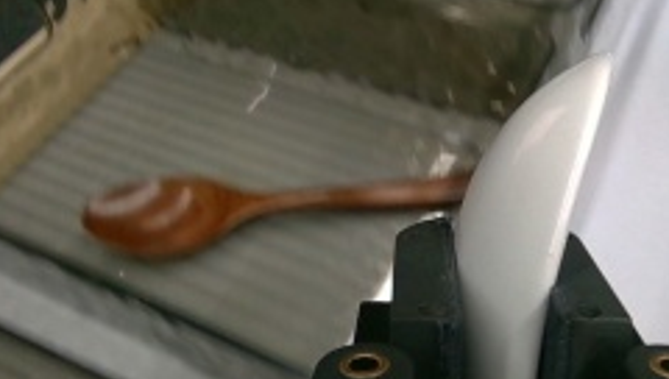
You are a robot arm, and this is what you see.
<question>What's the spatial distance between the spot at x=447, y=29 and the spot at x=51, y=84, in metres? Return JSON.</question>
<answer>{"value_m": 0.22}</answer>
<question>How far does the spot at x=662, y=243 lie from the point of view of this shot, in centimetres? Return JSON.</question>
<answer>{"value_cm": 24}</answer>
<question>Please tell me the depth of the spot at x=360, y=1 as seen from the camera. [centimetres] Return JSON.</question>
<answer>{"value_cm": 27}</answer>
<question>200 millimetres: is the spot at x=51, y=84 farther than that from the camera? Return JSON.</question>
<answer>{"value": true}</answer>
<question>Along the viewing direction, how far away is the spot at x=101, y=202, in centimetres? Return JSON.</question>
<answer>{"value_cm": 28}</answer>
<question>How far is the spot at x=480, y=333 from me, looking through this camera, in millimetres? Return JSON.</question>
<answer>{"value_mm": 86}</answer>
